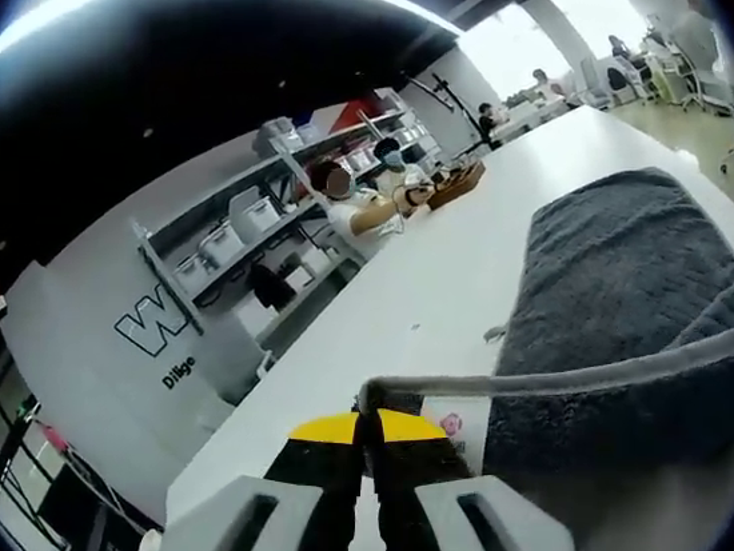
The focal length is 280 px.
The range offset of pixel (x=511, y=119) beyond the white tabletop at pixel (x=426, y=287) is 210.8 cm.
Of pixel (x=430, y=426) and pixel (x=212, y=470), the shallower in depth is pixel (x=430, y=426).
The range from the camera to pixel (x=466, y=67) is 430.5 cm.
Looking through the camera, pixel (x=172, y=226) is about 174.3 cm away.
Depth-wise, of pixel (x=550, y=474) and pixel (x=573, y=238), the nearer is pixel (x=550, y=474).
